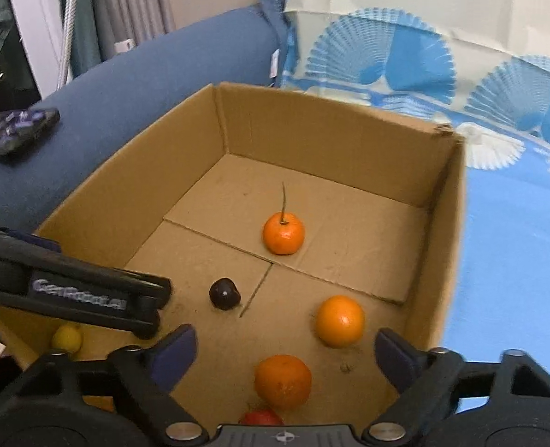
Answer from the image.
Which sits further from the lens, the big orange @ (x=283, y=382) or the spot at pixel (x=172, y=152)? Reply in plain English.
The spot at pixel (x=172, y=152), it's more distant.
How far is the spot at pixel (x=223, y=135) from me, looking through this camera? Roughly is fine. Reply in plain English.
The camera is 42 cm from the spot at pixel (x=223, y=135).
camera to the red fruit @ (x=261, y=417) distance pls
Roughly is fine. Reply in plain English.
The depth is 20 cm.
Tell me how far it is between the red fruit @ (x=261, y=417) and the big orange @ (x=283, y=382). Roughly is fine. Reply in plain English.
Close to 3 cm.
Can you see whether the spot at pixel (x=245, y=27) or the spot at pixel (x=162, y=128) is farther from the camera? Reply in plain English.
The spot at pixel (x=245, y=27) is the more distant one.
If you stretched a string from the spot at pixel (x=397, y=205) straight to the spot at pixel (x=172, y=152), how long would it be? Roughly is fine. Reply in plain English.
Around 25 cm, point to point.
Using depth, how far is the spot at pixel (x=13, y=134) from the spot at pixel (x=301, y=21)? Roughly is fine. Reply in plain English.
It comes to 51 cm.
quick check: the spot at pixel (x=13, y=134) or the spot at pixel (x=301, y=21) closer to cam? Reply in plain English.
The spot at pixel (x=13, y=134) sits closer.
